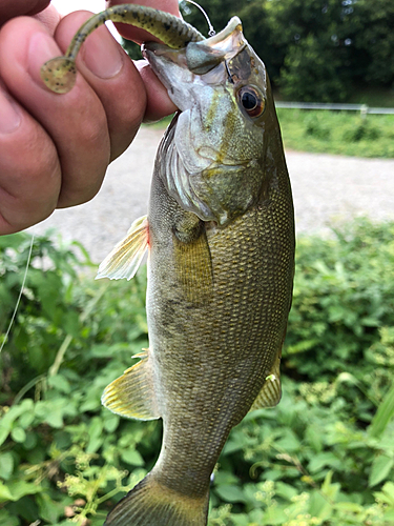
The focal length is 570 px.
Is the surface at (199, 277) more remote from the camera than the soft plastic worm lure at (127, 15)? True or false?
true
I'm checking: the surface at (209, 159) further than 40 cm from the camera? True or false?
false
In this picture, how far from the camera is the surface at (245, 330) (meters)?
0.301 m.
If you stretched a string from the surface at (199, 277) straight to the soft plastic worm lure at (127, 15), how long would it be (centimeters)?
The distance is about 13.1 cm.
